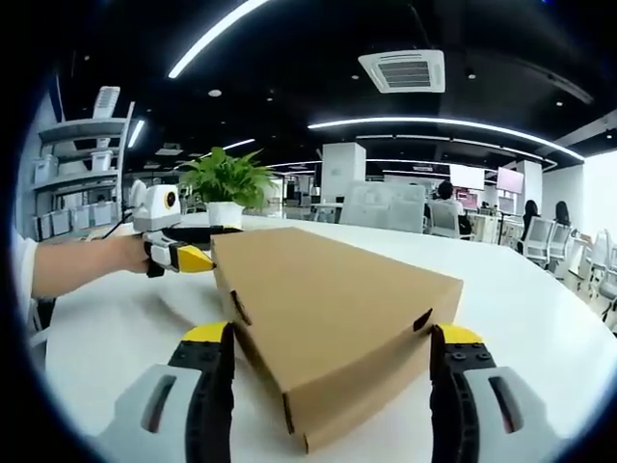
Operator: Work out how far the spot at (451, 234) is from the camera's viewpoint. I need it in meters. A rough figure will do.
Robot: 2.00 meters
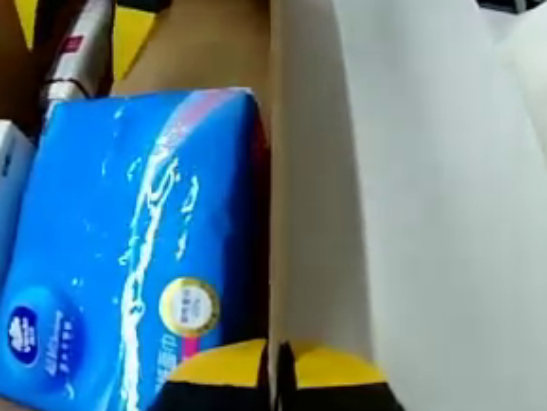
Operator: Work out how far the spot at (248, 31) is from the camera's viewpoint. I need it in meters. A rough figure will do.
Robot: 0.24 meters
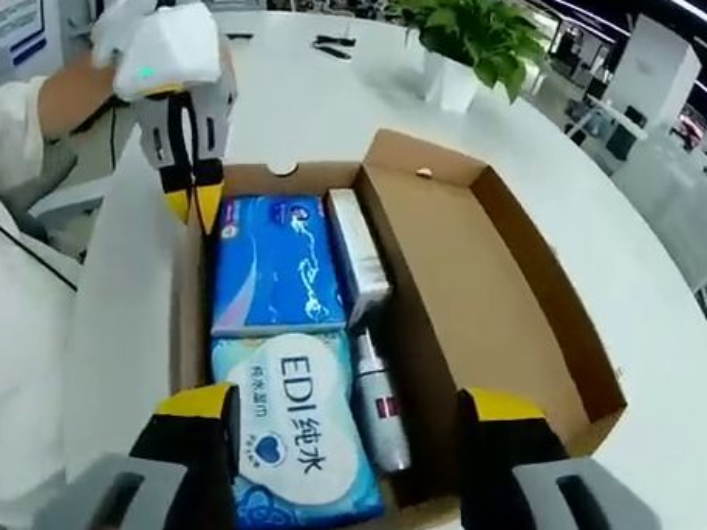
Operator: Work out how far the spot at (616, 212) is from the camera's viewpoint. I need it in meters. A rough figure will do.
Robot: 0.60 meters
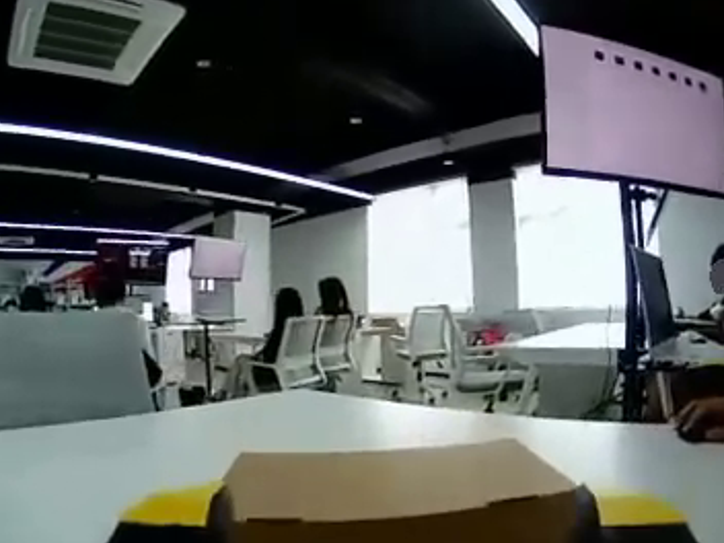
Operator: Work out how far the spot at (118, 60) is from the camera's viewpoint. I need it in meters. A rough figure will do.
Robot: 2.10 meters
